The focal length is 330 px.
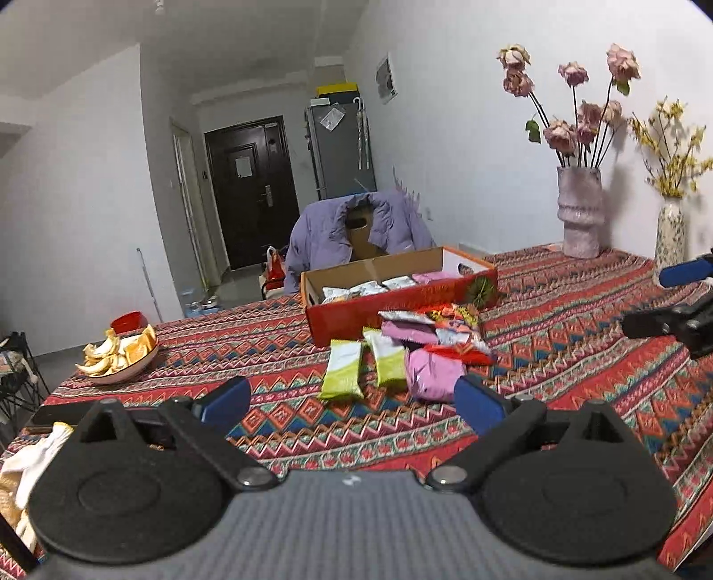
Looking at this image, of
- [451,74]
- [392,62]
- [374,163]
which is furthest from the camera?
[374,163]

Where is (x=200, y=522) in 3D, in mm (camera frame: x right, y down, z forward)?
(-26, 38, 42)

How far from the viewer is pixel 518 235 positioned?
119.1cm

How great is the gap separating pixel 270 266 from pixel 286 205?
124.14 inches

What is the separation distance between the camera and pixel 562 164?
677 millimetres

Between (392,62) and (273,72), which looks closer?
(392,62)

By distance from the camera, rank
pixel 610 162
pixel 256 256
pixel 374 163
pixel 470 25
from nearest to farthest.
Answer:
pixel 610 162
pixel 470 25
pixel 374 163
pixel 256 256

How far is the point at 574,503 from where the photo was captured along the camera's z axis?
0.137 feet

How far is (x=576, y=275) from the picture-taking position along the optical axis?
0.604 m

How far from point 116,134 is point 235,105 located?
2391 mm

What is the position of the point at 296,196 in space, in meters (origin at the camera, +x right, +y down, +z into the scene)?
(-0.826, -1.473, 4.642)

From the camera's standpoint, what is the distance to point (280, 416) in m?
0.364

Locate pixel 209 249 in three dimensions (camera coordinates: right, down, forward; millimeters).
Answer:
(-1819, -611, 3902)

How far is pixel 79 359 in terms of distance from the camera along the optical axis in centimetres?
230.3

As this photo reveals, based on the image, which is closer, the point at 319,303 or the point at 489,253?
the point at 319,303

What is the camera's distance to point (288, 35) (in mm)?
2595

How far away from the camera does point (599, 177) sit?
2.040 feet

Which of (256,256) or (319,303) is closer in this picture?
(319,303)

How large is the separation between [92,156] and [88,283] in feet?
3.792

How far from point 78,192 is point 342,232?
2.594 metres

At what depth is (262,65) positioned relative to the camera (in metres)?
3.290

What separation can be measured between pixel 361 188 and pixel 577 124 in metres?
2.649

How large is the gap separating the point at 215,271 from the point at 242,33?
9.424ft
